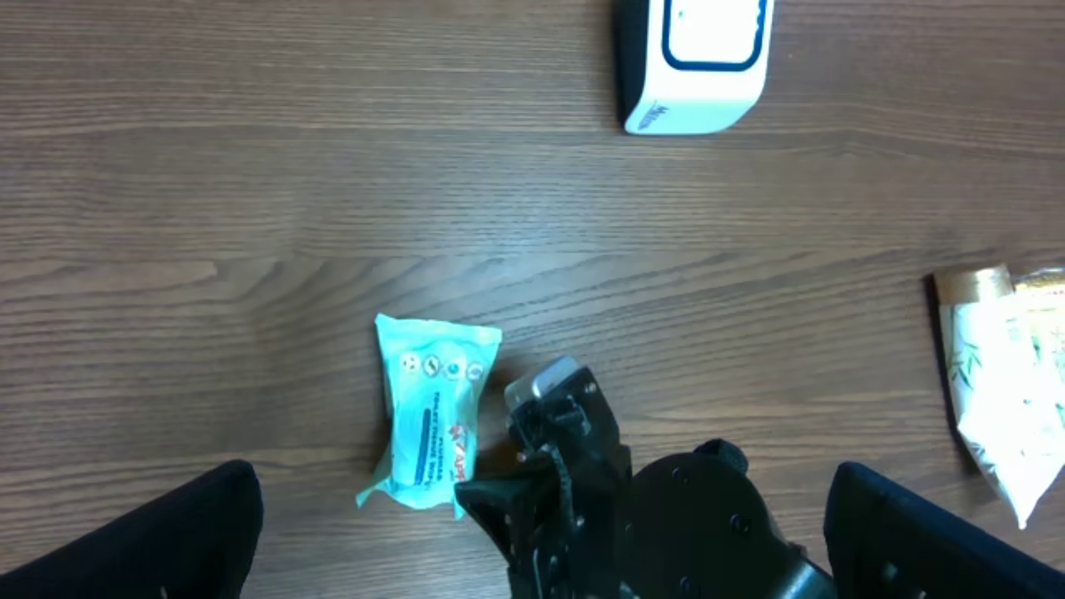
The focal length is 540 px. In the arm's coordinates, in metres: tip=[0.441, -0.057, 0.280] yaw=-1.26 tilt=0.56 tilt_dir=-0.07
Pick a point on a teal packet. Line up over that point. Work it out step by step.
Teal packet: at (438, 355)
Where the gripper would land: (441, 375)
Error right in the image ≈ -0.001 m
Error up in the image ≈ 0.013 m
Image right, in the arm's axes = (cos(yaw), sin(yaw)) = (cos(-1.26), sin(-1.26)) = (0.306, -0.952)
Image up, in the arm's axes = (-sin(yaw), cos(yaw)) = (0.952, 0.306)
Move = error right × image right + error up × image up = -0.001 × (0.306, -0.952) + 0.013 × (0.952, 0.306) = (0.012, 0.005) m
Target = tip + move = (0.441, -0.057) + (0.012, 0.005) = (0.453, -0.052) m
Length of the move = √(0.012² + 0.005²) = 0.013 m
Lined up to begin with (within 0.02 m)? 0.013 < 0.02, so yes
